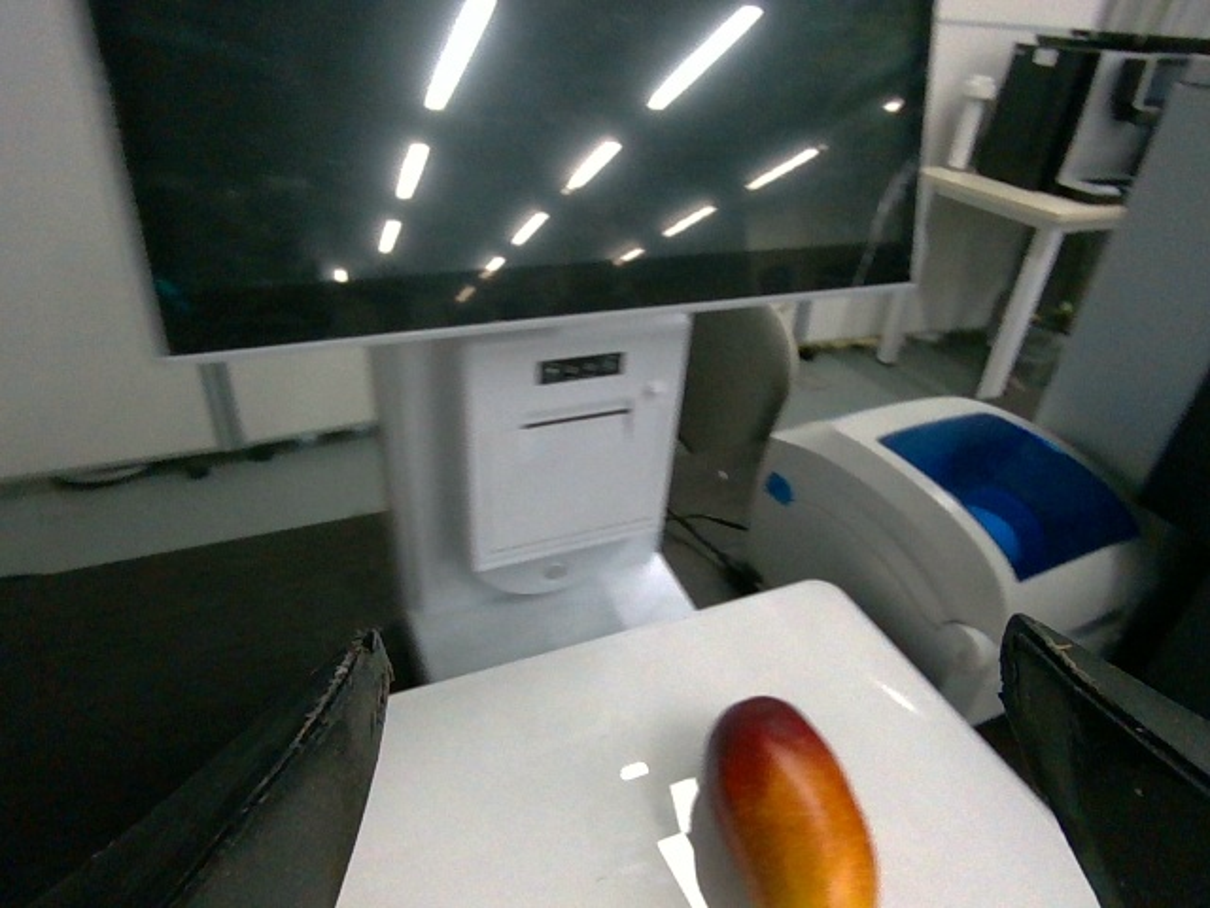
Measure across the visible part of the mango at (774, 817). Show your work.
Actual span ~ 6.0 cm
Endpoints: (722, 840), (849, 786)
Apparent span = sqrt((849 - 722)**2 + (840 - 786)**2) = 138 px
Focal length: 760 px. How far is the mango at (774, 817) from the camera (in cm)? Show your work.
Distance = focal length * actual span / apparent span = 760 * 6.0 / 138 = 33.0 cm
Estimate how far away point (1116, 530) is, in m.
0.494
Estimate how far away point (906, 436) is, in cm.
53.0
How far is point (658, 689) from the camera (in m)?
0.431
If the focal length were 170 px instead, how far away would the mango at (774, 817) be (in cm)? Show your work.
Distance = focal length * actual span / apparent span = 170 * 6.0 / 138 = 7.4 cm
